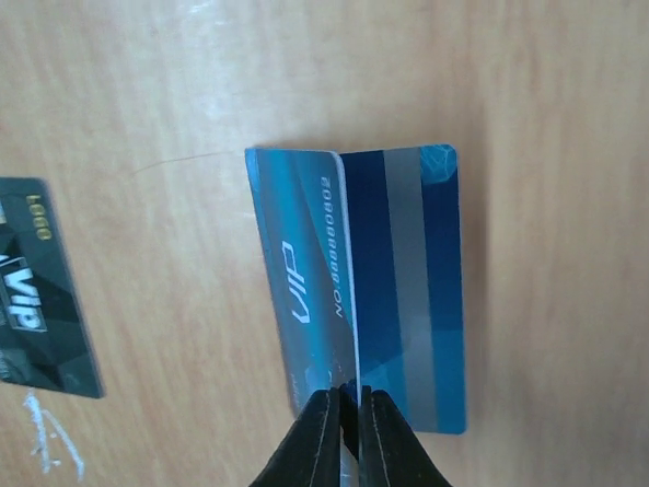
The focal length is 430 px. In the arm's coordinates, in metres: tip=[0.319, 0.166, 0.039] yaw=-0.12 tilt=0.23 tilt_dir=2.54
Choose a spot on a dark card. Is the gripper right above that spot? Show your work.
Dark card: at (45, 345)
Where the gripper would land: (350, 412)
Error right in the picture ≈ -0.126 m
Error up in the picture ≈ -0.020 m (measured in the arm's xy plane; from this camera angle, the point appears above the landing spot)
Picture right, in the arm's axes = (cos(yaw), sin(yaw)) = (cos(-0.12), sin(-0.12)) = (0.993, -0.120)
Picture up, in the arm's axes = (-sin(yaw), cos(yaw)) = (0.120, 0.993)
Move = error right × picture right + error up × picture up = -0.126 × (0.993, -0.120) + (-0.020) × (0.120, 0.993) = (-0.128, -0.005) m
Target = tip + move = (0.319, 0.166) + (-0.128, -0.005) = (0.191, 0.161) m
Length of the move = √((-0.128)² + (-0.005)²) = 0.128 m
Lined up (within 0.02 m)? 0.128 ≥ 0.02, so no
